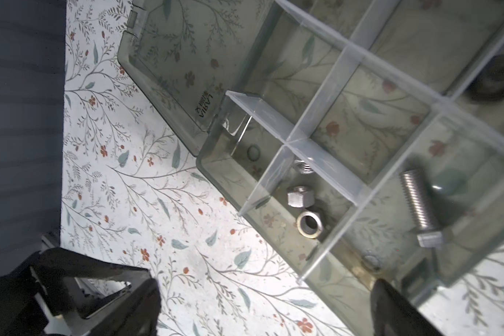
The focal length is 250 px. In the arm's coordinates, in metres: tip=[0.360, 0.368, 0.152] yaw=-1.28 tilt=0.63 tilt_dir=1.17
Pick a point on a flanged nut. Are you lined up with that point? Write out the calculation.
Flanged nut: pixel (301, 196)
Going straight down, the gripper lands at: (341, 201)
Offset right in the picture ≈ -0.027 m
Offset up in the picture ≈ 0.006 m
Picture right, in the arm's axes = (cos(yaw), sin(yaw)) = (cos(-1.28), sin(-1.28)) = (0.287, -0.958)
Picture up, in the arm's axes = (-sin(yaw), cos(yaw)) = (0.958, 0.287)
Move = offset right · picture right + offset up · picture up = -0.027 · (0.287, -0.958) + 0.006 · (0.958, 0.287) = (-0.002, 0.028) m
Target = tip + move = (0.360, 0.368) + (-0.002, 0.028) = (0.358, 0.396) m
Distance to move = √((-0.002)² + 0.028²) = 0.028 m
Lined up (within 0.02 m)? 0.028 ≥ 0.02, so no
